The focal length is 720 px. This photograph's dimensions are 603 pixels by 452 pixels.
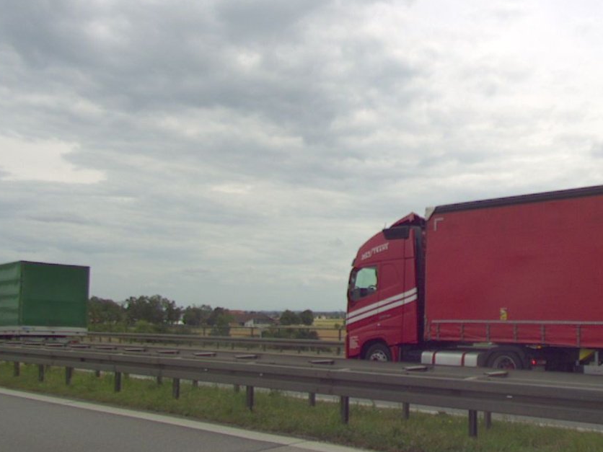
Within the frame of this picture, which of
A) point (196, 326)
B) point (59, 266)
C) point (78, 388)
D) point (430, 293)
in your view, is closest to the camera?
point (78, 388)

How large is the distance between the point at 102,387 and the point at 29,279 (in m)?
12.7

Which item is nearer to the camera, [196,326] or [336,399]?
[336,399]

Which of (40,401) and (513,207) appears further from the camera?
(513,207)

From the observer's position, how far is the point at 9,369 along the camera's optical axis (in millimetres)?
18125

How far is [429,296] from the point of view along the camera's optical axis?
16149 millimetres

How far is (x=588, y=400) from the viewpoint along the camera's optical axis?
19.5 feet

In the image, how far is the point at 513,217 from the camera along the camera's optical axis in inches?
574

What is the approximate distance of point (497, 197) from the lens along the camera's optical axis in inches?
588

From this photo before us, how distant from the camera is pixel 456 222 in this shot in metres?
15.9

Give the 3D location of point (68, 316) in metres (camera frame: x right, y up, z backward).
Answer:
(-7.10, -2.77, -23.74)

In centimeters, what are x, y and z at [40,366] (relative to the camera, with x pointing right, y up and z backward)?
(-538, -290, -1596)

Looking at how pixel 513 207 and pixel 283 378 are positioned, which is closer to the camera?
pixel 283 378

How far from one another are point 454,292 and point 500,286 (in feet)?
4.35

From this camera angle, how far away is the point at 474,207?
15.6 metres

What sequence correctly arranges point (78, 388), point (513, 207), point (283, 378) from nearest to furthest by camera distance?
1. point (283, 378)
2. point (78, 388)
3. point (513, 207)

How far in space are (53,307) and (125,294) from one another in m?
2.32

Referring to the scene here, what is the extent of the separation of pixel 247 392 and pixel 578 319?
643 centimetres

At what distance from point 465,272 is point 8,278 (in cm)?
1750

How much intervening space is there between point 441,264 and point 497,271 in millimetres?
1649

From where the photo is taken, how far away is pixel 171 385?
13475 millimetres

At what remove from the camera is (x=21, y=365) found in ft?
57.3

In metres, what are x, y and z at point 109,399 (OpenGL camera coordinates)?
(-3.00, -2.70, -11.95)
